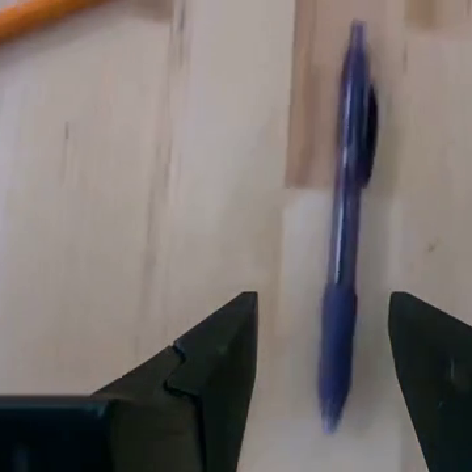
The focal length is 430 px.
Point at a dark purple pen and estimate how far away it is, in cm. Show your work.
Position in the image: (358, 102)
Edges: (332, 432), (365, 27)
Apparent size = √((365 − 332)² + (432 − 27)²) = 406 px
Real size ≈ 14.5 cm
Distance from the camera = focal length × real size / apparent size = 430 × 14.5 / 406 = 15.4 cm
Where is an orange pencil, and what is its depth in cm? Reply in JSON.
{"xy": [8, 28], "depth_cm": 13.9}
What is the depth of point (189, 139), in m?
0.145
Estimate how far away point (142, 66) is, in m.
0.146
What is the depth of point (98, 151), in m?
0.140
